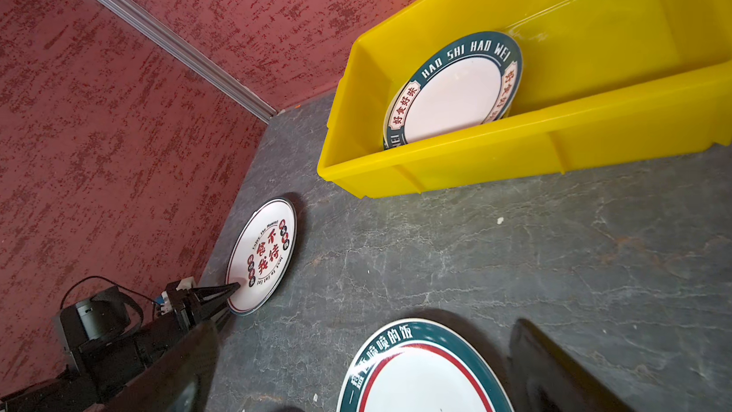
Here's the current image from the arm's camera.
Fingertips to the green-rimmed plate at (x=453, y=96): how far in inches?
12.9
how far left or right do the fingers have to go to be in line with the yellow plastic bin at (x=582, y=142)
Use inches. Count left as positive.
-6.9
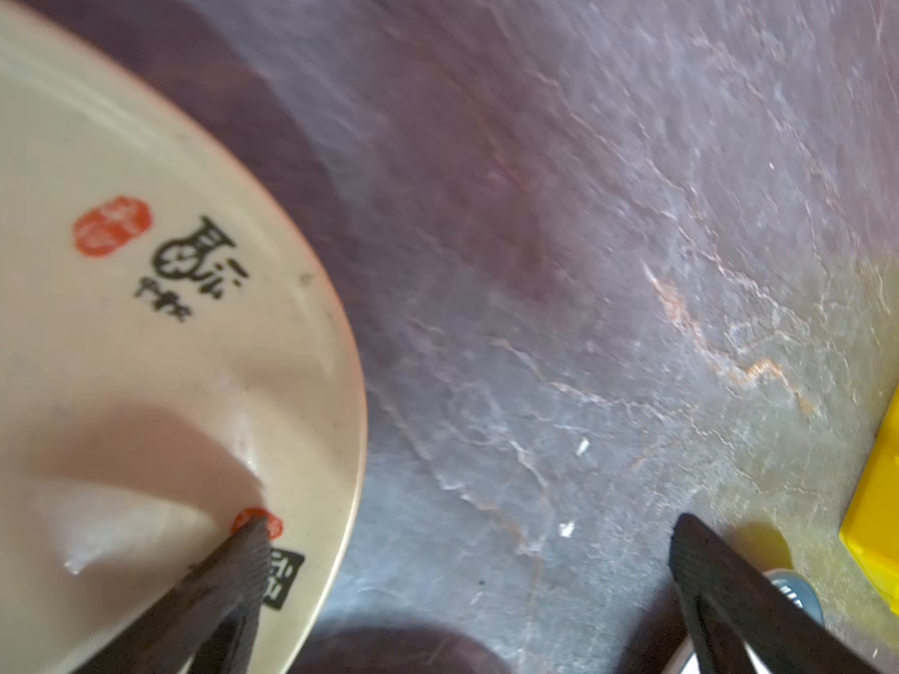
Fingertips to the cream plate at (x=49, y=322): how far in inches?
3.6
